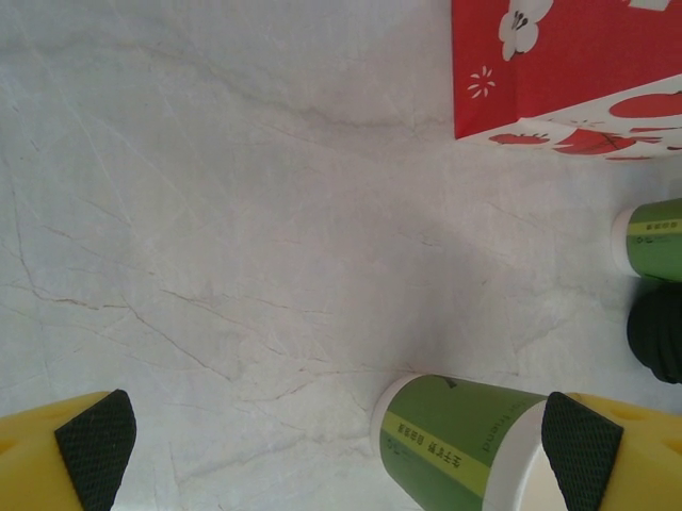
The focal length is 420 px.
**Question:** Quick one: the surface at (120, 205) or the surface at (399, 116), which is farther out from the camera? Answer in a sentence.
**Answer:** Of the two, the surface at (399, 116) and the surface at (120, 205), the farther is the surface at (399, 116).

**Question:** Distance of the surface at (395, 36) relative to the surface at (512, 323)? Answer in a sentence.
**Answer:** The vector from the surface at (512, 323) to the surface at (395, 36) has a length of 211 millimetres.

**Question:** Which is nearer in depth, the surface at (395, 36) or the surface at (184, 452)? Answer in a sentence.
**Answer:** The surface at (395, 36) and the surface at (184, 452) differ in depth, and the closer of them is the surface at (184, 452).

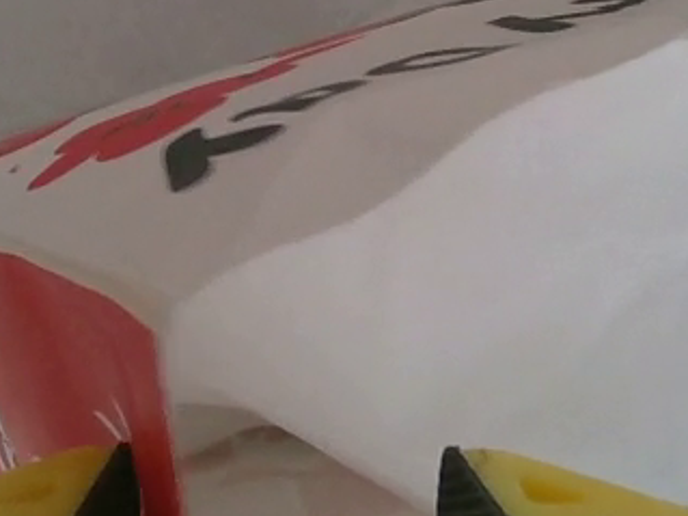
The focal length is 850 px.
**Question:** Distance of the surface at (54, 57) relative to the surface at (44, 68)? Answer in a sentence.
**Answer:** The vector from the surface at (44, 68) to the surface at (54, 57) has a length of 6 millimetres.

